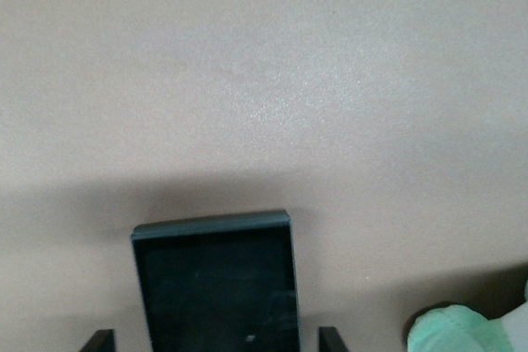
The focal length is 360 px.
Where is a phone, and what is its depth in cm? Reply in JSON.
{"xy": [216, 274], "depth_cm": 15.6}
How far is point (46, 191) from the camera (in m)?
0.16
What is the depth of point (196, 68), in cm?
15.5
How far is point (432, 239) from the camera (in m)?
0.17
